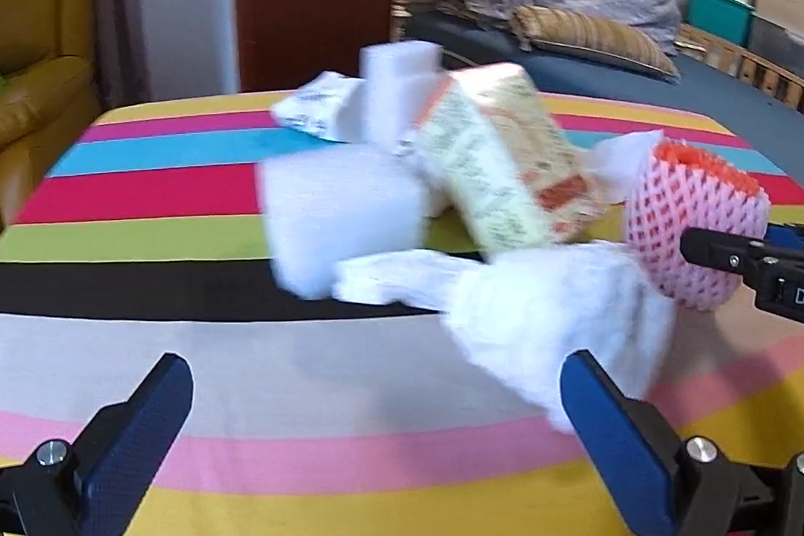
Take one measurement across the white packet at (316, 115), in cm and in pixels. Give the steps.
Physical size ~ 4.8 cm
Opposite edges: (315, 137), (318, 76)
Size in the image = sqrt((318 - 315)**2 + (137 - 76)**2) = 61 px
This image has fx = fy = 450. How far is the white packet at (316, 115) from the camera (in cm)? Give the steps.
Depth = focal length * physical size / size in the image = 450 * 4.8 / 61 = 35.4 cm
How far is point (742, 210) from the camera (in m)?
0.161
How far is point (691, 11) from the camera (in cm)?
246.5
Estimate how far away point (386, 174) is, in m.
0.213
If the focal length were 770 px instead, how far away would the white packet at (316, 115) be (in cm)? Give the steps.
Depth = focal length * physical size / size in the image = 770 * 4.8 / 61 = 60.6 cm
